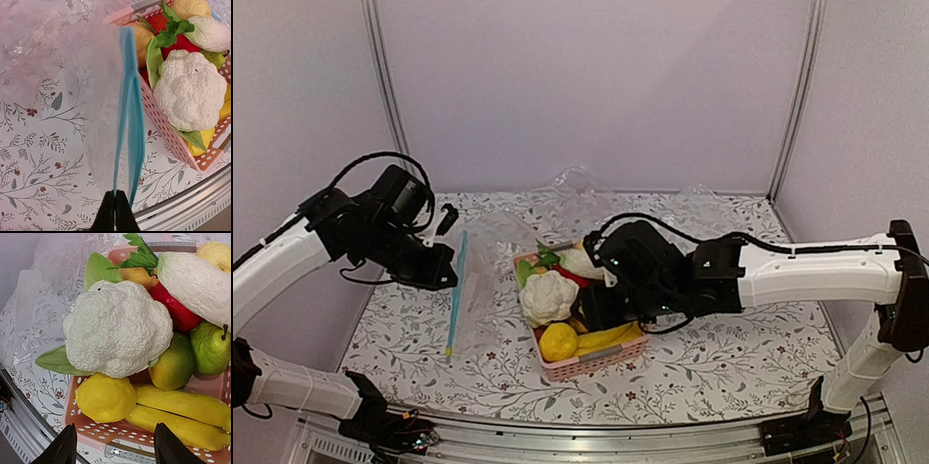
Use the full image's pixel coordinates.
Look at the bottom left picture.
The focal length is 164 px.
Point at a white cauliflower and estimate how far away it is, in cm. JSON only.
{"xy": [120, 326], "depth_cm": 13.7}
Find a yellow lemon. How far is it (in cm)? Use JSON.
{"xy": [106, 397], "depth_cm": 16.6}
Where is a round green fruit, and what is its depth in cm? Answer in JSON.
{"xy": [174, 365], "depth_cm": 17.0}
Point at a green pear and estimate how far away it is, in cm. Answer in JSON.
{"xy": [211, 348], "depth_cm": 15.4}
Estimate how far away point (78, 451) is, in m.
0.25
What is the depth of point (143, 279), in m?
0.22
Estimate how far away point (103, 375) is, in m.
0.18
